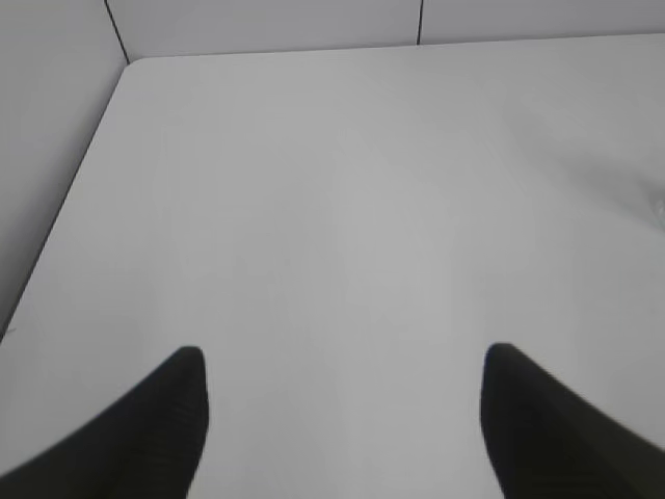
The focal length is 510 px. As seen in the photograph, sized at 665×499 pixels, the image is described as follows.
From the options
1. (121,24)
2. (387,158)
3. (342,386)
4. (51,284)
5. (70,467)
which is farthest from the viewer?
(121,24)

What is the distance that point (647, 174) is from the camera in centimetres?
52.0

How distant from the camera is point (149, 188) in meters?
0.550

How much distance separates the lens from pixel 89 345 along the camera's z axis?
42.3cm

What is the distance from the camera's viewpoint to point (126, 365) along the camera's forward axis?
1.341 ft

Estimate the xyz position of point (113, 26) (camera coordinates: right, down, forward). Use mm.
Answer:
(-295, -278, 697)

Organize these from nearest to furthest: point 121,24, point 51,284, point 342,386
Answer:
point 342,386 < point 51,284 < point 121,24

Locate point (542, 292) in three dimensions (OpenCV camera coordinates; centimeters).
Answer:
(17.7, 5.1, 43.4)

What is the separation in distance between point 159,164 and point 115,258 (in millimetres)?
135

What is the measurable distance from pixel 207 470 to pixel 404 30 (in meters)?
0.592

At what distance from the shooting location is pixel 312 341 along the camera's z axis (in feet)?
1.359

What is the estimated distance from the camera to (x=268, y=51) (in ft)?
2.388

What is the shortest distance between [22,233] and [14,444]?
0.213m

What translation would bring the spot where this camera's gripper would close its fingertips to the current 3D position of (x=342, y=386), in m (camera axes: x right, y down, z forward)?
(0.005, 0.081, 0.267)

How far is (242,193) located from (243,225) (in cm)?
4.5

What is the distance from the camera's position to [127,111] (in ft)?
2.131

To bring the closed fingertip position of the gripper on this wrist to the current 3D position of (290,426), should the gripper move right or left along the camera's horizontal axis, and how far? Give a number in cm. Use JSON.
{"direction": "left", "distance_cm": 3.3}

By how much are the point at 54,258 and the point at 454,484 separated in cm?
40.2

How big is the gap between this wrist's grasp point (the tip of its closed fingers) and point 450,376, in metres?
0.291

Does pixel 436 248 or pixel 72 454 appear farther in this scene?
pixel 436 248

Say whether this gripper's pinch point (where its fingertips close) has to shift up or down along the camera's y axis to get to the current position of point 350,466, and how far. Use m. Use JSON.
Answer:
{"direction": "down", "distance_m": 0.123}

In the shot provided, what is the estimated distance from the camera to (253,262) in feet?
1.552

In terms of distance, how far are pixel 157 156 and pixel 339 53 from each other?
0.294m

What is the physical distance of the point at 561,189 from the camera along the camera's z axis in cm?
51.3

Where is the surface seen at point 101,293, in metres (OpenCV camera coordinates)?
(-0.206, 0.054, 0.459)

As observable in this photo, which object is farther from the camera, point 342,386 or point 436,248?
point 436,248
